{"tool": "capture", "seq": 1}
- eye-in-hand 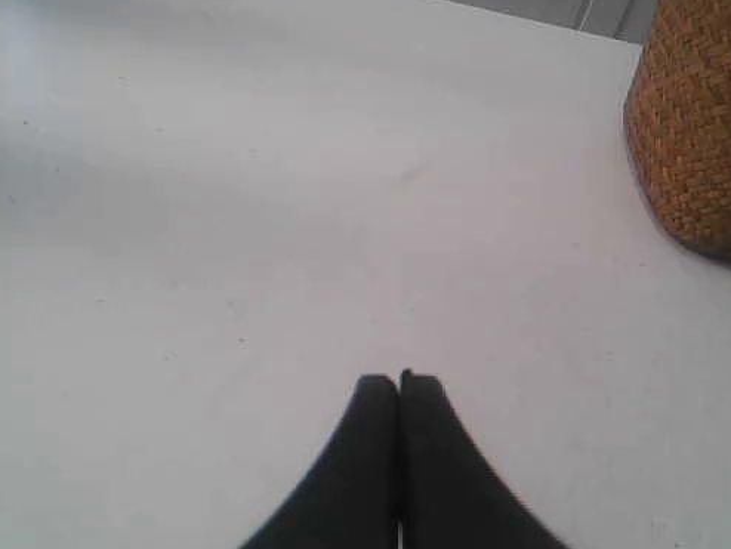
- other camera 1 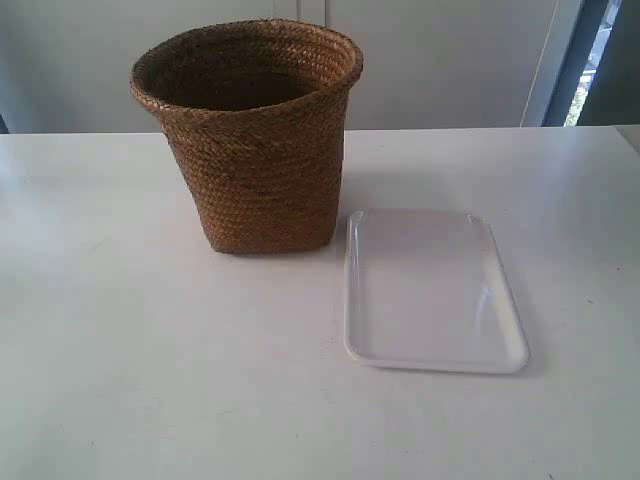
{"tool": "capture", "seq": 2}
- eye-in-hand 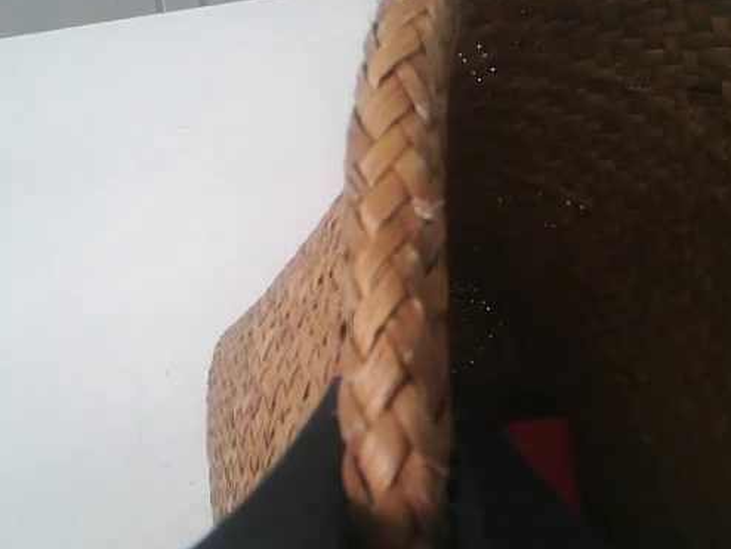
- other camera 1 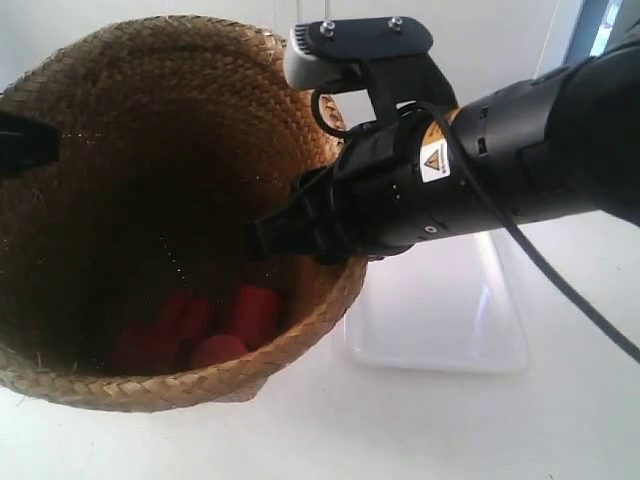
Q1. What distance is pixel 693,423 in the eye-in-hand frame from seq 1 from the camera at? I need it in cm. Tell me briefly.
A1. 33.2 cm from the camera.

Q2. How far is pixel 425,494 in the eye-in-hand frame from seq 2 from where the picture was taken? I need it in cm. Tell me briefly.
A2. 7.2 cm or so.

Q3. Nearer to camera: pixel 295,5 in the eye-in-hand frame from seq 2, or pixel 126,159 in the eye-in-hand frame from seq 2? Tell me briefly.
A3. Should be pixel 126,159 in the eye-in-hand frame from seq 2.

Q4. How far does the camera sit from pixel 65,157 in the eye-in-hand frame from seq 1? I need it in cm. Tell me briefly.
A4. Around 38.7 cm.

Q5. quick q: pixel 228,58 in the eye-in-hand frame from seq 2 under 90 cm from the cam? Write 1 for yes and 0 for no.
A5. 1

